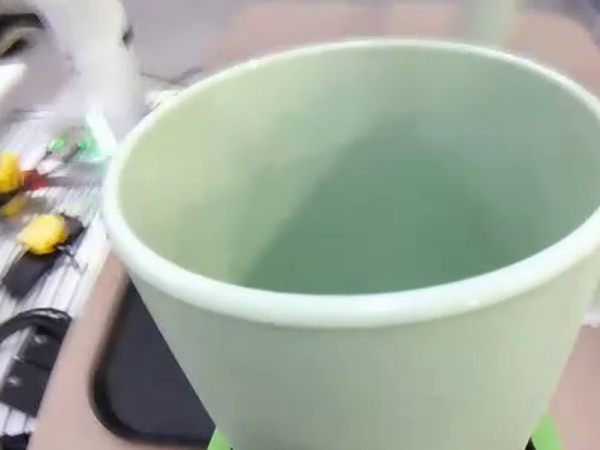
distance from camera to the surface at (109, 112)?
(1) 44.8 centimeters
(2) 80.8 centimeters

(2)

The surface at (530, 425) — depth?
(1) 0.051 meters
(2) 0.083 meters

(2)

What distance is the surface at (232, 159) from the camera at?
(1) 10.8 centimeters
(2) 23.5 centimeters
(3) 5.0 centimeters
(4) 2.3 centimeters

(1)

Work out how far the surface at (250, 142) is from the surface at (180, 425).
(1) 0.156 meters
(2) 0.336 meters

(2)

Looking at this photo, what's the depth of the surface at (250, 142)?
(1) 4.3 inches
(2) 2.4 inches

(1)

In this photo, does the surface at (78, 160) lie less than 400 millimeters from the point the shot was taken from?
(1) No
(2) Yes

(1)

